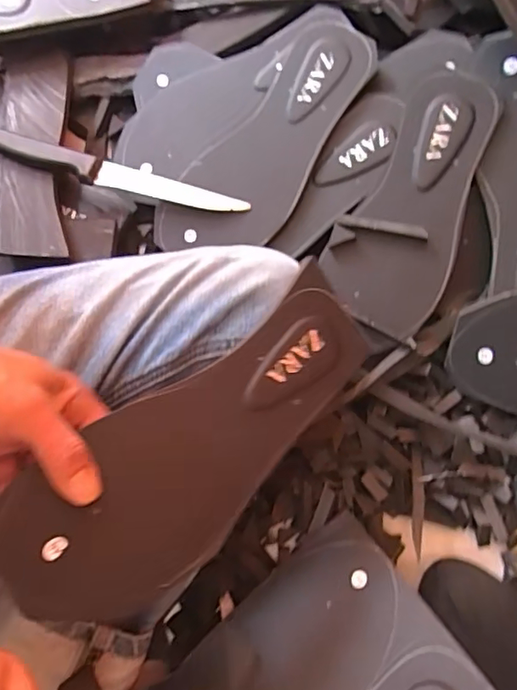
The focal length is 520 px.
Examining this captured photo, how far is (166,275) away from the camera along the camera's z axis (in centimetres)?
36.2

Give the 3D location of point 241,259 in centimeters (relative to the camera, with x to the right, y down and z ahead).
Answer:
(-1.2, -6.0, 36.7)

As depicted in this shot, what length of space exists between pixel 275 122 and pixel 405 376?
25.3cm

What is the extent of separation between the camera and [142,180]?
18.49 inches

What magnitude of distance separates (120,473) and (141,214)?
29.1 cm

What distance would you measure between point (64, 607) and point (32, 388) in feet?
0.373

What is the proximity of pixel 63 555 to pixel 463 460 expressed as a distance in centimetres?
31.2

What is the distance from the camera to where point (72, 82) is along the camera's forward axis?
0.535 meters

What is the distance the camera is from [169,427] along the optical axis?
311mm

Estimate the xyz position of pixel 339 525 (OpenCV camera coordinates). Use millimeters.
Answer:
(64, 141, 413)

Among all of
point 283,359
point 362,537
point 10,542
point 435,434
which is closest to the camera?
point 10,542

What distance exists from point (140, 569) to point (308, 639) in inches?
5.75

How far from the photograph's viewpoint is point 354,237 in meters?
0.437

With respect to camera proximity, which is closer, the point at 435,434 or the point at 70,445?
the point at 70,445

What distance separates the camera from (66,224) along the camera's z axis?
47.1 cm

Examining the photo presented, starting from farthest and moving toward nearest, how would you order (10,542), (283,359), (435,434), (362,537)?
1. (435,434)
2. (362,537)
3. (283,359)
4. (10,542)

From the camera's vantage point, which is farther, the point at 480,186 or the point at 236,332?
the point at 480,186

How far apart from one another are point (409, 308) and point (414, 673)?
10.08 inches

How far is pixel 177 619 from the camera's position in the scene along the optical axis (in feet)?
1.380

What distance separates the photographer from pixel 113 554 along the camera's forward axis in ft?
0.936

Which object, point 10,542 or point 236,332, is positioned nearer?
point 10,542

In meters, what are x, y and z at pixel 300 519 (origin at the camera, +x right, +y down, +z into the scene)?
(0.034, 0.144, 0.436)

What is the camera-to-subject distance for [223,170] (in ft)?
1.560
